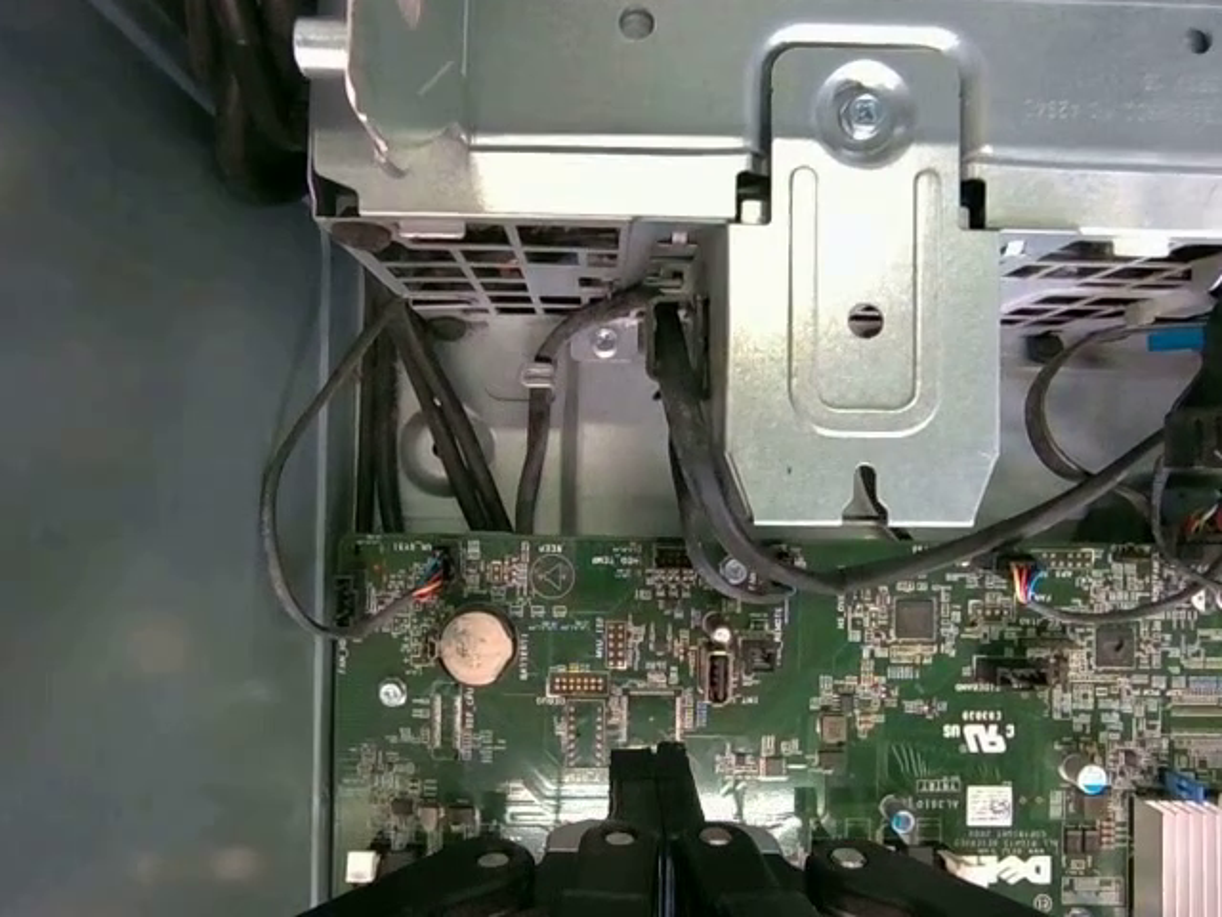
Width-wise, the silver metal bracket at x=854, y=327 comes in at 4.9 cm.
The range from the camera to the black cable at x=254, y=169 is 14.7 cm.
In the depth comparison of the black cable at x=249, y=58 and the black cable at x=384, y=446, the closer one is the black cable at x=249, y=58.
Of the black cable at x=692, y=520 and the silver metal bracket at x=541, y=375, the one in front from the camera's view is the black cable.
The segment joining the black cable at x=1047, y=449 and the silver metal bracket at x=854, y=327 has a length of 10.3 cm.
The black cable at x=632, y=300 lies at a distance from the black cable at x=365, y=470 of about 9.7 cm.
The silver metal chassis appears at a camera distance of 13.1 cm.
